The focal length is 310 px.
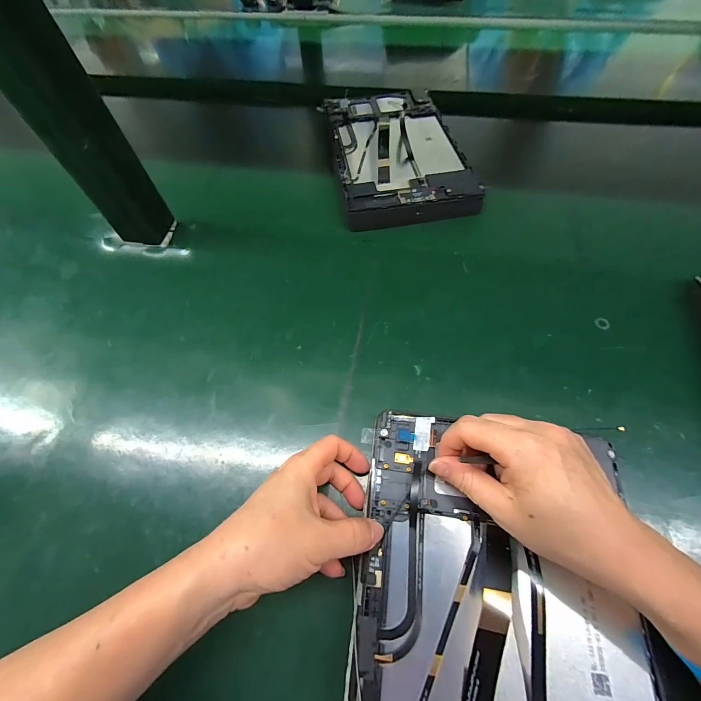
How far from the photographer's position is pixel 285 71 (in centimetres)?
112.5

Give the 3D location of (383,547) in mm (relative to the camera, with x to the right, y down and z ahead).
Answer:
(19, 115, 183)

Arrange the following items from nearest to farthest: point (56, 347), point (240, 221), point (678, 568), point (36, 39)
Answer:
1. point (678, 568)
2. point (36, 39)
3. point (56, 347)
4. point (240, 221)

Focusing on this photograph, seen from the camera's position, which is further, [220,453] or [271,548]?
[220,453]

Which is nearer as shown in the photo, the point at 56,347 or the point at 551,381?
the point at 551,381

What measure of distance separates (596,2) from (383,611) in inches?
46.04

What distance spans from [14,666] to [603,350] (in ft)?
1.27

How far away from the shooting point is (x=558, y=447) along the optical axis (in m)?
0.16

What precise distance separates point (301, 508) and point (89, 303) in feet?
1.00

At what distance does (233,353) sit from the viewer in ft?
0.90

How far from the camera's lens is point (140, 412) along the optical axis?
0.828 feet

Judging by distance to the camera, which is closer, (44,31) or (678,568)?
(678,568)

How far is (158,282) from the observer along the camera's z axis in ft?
1.03

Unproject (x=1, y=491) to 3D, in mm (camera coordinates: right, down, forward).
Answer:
(-256, 103, 230)

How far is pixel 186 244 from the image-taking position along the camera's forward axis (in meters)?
0.34

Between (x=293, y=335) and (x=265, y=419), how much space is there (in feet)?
0.25

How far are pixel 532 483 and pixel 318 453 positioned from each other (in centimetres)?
11.5

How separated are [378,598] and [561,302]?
28.0 centimetres

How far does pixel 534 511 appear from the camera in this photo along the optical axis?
0.15m

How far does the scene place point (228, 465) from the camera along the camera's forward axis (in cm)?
23.2

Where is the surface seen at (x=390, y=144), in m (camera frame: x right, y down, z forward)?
(0.049, -0.252, 0.384)

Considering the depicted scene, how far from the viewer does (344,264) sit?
1.043 feet

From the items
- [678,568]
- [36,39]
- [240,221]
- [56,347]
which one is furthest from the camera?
[240,221]
